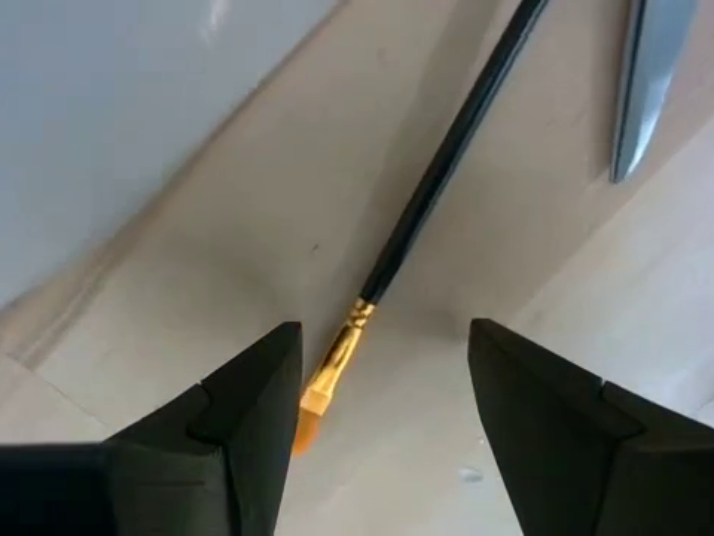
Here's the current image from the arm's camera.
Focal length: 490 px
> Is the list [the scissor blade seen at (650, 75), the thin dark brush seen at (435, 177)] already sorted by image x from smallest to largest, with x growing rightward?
No
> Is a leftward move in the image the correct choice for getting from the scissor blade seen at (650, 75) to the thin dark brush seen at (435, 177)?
Yes
